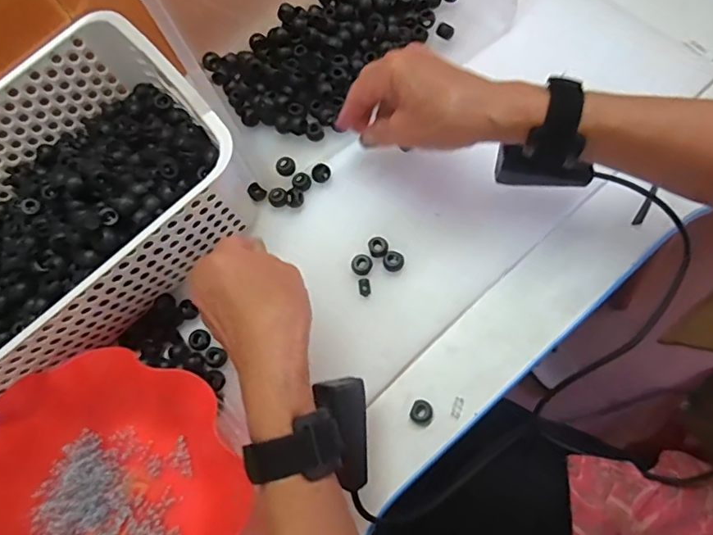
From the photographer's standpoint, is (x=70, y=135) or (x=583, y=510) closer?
(x=583, y=510)

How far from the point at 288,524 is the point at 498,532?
275 millimetres

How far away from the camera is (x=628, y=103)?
337 mm

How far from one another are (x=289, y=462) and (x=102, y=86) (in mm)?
391

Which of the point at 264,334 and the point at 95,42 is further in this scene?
the point at 95,42

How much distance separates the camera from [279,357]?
30.9 cm

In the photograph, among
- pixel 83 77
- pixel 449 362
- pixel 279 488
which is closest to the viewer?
pixel 279 488

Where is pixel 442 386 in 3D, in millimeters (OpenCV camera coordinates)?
(69, 95, 421)

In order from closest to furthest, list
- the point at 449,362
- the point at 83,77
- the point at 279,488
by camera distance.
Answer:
the point at 279,488
the point at 449,362
the point at 83,77

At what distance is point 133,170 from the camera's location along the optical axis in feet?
1.305

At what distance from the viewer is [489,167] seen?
459 millimetres

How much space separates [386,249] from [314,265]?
2.51 inches

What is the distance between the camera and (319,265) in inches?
17.85

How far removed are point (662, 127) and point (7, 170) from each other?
532 mm

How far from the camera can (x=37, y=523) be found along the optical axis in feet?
1.356

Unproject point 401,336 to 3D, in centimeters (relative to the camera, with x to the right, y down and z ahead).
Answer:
(3.6, 5.6, 42.8)

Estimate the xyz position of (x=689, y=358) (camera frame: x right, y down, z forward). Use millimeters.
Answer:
(348, 95, 545)

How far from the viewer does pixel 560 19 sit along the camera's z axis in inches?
19.98

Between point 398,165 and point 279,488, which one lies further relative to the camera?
point 398,165

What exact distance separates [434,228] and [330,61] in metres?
0.191

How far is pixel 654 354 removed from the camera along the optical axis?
0.561 meters

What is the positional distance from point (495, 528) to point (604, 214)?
29.9 centimetres

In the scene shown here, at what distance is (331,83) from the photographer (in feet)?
1.618
